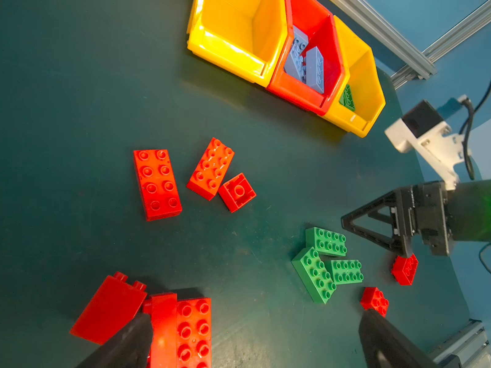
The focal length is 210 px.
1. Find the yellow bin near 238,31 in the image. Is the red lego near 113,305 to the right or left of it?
left
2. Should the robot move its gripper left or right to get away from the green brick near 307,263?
left
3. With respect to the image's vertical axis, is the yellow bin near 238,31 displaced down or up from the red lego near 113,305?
up
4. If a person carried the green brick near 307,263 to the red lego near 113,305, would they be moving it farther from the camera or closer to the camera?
closer
